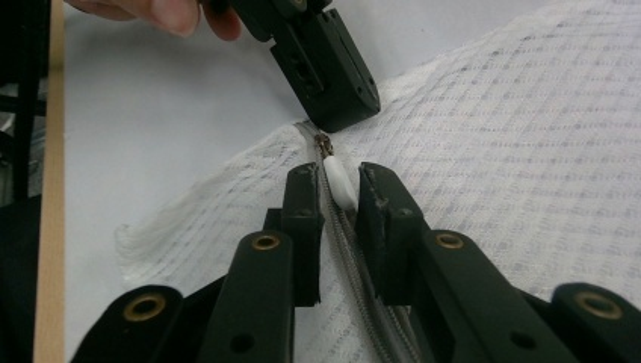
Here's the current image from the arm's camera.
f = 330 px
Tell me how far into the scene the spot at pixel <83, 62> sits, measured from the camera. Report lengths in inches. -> Maybe 7.6 in.
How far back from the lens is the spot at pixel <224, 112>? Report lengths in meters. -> Depth: 0.154 m.
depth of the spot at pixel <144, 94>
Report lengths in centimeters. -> 17.1 cm, roughly.
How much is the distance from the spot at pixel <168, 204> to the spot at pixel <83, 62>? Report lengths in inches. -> About 5.0 in, straight-line.
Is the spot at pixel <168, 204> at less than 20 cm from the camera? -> Yes.
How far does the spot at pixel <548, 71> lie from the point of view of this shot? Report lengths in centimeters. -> I'd say 12.4 cm.
